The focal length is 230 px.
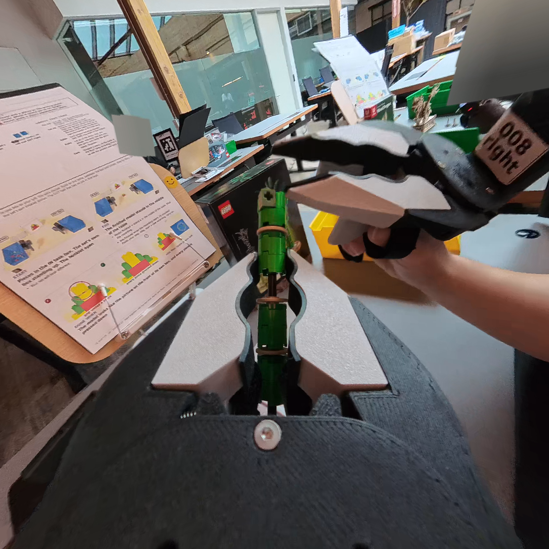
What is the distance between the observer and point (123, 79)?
3.26 meters

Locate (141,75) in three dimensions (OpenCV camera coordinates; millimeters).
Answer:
(-1965, -2926, 3394)

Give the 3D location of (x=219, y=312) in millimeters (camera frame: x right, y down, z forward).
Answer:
(-21, 15, 88)

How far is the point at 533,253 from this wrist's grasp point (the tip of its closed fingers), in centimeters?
55.9

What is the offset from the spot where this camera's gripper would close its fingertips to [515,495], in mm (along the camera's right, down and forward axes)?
(240, 234, 77)

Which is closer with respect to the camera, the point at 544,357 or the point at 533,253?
the point at 544,357

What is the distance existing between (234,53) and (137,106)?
2640 millimetres

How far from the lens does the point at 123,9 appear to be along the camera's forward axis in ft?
7.23

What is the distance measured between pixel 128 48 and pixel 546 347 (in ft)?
16.59

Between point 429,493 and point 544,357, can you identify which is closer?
point 429,493

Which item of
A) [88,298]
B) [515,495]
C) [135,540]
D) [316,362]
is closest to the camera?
[135,540]

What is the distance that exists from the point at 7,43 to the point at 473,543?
5.17 meters

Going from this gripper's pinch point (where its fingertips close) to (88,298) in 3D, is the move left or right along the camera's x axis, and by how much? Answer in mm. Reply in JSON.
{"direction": "left", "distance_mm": 300}

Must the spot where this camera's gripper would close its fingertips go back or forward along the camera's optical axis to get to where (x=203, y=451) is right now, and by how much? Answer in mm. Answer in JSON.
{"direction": "back", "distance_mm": 105}

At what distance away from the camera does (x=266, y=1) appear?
16.251 ft

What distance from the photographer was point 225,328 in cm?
8.2

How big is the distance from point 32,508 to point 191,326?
1.825ft

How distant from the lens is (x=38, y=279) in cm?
33.9

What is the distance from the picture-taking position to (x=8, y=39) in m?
2.81

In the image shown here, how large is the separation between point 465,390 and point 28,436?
2150 millimetres

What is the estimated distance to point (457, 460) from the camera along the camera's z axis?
49 millimetres

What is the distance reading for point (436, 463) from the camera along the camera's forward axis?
0.05 metres

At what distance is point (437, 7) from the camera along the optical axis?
4663mm

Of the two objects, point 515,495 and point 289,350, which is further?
point 515,495

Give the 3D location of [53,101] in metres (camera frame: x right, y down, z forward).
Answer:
(-0.389, -0.305, 0.407)

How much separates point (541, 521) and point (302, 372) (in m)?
0.32

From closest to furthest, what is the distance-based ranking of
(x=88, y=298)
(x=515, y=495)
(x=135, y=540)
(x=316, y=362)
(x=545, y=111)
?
1. (x=135, y=540)
2. (x=316, y=362)
3. (x=545, y=111)
4. (x=515, y=495)
5. (x=88, y=298)
